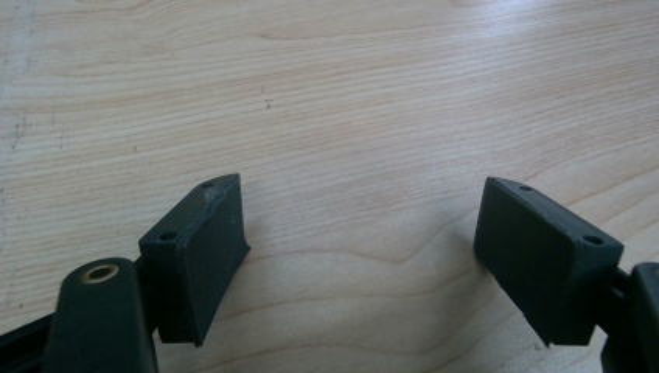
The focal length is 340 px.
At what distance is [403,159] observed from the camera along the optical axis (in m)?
0.118

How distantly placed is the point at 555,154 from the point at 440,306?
0.234 ft

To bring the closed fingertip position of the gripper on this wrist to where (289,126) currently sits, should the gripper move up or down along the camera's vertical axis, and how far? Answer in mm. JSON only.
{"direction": "up", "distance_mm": 30}

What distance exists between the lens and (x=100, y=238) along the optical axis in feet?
0.343

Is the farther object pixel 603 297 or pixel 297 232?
pixel 297 232

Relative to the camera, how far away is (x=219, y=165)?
11.7 cm

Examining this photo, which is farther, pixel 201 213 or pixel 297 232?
pixel 297 232

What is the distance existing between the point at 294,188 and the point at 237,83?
0.054 m

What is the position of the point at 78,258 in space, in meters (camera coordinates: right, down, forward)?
(-0.076, 0.022, 0.101)

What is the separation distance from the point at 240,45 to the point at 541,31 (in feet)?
0.440

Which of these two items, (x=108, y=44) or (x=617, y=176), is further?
(x=108, y=44)

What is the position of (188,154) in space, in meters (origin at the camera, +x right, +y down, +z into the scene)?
(-0.050, -0.011, 0.119)

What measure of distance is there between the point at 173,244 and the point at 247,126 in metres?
0.072

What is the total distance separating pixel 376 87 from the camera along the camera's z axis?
0.438 feet

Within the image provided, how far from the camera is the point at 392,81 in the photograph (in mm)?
135

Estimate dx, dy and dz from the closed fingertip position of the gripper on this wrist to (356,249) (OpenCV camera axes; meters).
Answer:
(-0.001, 0.012, -0.010)

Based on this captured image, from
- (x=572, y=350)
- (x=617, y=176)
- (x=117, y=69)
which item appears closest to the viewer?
(x=572, y=350)

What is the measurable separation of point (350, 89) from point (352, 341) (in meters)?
0.091

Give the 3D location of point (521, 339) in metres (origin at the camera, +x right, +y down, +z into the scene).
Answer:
(0.052, 0.042, 0.091)

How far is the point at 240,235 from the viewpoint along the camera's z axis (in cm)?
10.0

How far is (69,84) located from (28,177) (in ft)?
0.141

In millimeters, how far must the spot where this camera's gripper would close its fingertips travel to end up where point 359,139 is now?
26

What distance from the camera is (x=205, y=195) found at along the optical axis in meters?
0.078

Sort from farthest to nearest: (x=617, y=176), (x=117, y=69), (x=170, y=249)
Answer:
(x=117, y=69)
(x=617, y=176)
(x=170, y=249)

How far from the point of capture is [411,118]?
12.7cm

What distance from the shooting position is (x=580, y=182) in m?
0.114

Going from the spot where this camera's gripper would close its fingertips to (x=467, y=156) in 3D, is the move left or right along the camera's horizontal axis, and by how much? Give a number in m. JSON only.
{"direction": "right", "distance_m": 0.039}
